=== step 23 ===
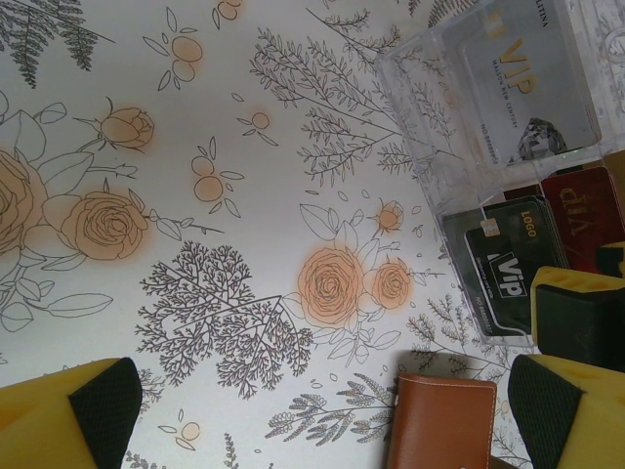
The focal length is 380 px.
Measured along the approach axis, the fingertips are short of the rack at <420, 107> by 7.1in.
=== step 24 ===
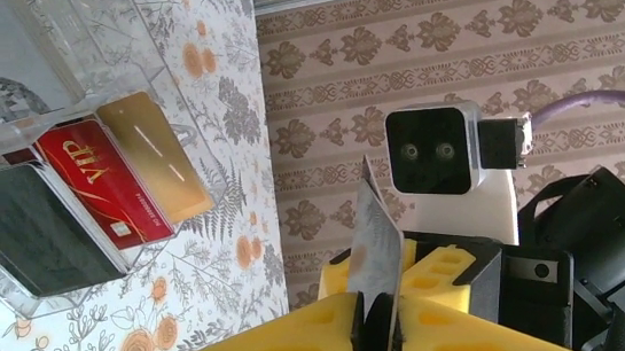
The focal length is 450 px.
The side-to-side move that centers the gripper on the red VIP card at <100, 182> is 6.2in left.
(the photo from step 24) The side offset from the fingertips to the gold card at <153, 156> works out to 5.2in left.
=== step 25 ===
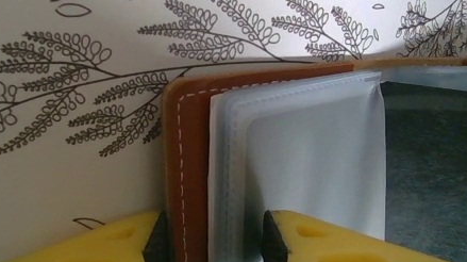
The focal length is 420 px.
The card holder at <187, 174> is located 0.7in from the end effector's fingertips.
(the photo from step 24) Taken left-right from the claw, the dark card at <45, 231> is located 6.9in left.
